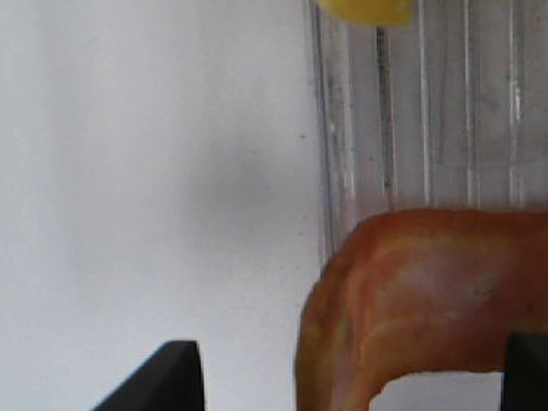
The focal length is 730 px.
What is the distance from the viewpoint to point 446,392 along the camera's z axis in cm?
19.2

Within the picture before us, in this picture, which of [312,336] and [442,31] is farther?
[442,31]

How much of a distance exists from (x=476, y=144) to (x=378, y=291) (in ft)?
0.14

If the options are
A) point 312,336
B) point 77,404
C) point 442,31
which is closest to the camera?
point 312,336

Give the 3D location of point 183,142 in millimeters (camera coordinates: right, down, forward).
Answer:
(-22, -16, 183)

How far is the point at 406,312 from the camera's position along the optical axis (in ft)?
0.60

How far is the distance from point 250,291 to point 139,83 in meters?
0.06

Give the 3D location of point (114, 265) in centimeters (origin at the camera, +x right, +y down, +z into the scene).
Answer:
(-4.0, 1.5, 19.0)

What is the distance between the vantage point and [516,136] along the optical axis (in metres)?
0.18

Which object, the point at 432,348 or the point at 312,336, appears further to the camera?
the point at 432,348

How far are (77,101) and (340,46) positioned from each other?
65 mm

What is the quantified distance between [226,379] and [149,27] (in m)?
0.09

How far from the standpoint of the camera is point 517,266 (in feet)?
0.59

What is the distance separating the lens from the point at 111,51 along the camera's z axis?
0.589 ft

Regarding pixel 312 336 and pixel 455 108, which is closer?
pixel 312 336

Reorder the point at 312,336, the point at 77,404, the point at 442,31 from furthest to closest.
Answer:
the point at 77,404
the point at 442,31
the point at 312,336

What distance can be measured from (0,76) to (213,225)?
0.06 m

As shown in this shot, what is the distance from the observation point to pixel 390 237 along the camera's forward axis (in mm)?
178

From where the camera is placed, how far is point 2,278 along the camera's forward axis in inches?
7.57

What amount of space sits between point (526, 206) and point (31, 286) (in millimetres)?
127

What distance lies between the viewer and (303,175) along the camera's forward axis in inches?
7.20

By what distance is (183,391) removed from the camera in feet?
0.35

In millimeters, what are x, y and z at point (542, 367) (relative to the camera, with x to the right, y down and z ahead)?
(38, 23, 100)
